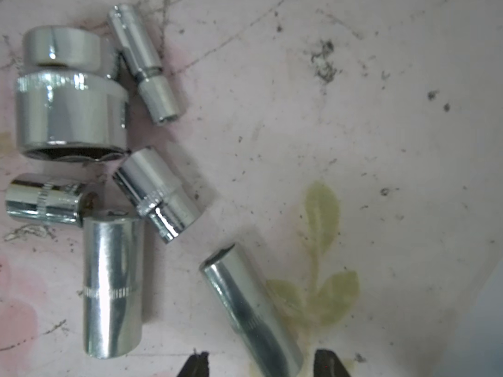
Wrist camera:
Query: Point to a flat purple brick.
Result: not in view
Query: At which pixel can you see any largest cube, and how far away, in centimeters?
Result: largest cube not visible
